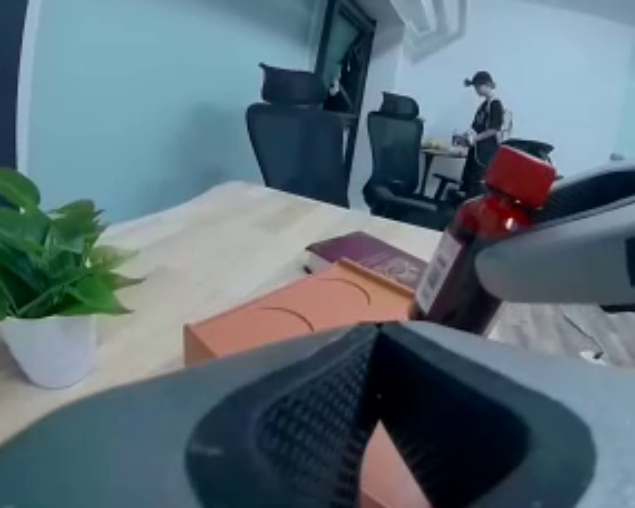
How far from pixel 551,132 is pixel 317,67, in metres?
~2.66 m

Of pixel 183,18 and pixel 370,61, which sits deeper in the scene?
Pixel 370,61

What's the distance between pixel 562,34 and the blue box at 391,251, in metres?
This image doesn't seem to have a blue box in it.

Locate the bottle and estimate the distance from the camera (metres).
471,255, 0.14 m

